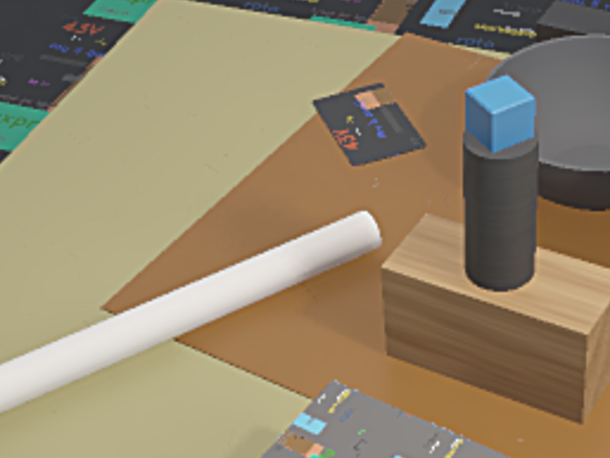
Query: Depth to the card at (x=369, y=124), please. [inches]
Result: Depth: 39.4in.
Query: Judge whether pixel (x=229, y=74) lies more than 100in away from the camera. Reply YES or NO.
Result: NO.
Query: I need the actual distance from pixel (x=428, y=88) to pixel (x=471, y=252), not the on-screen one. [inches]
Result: About 11.8in.
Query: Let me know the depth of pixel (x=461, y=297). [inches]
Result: Around 29.9in.
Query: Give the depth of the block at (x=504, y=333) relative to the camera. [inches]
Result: Around 29.8in.
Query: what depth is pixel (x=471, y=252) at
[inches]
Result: Estimated at 29.5in.
